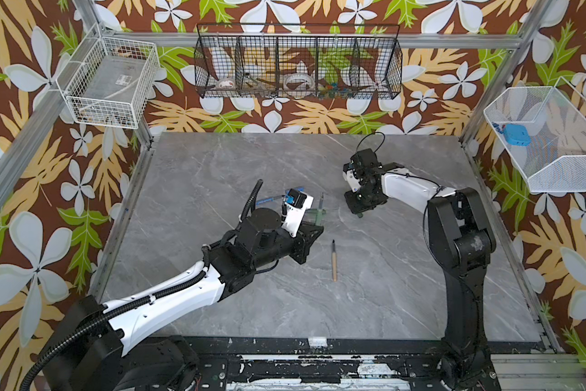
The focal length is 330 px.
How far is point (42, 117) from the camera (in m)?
0.705
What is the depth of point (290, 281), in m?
0.900
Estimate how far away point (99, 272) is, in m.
0.964
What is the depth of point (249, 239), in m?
0.586
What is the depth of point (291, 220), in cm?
68.4
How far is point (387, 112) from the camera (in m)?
1.186
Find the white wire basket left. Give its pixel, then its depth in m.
(109, 81), 0.874 m
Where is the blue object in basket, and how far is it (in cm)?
(517, 134), 87.2 cm
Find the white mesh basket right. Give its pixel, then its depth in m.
(560, 142), 0.824 m
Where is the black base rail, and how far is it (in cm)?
(231, 366), 77.2 cm
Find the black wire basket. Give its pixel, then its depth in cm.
(240, 60), 98.6 cm
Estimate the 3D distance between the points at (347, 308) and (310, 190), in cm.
37.9
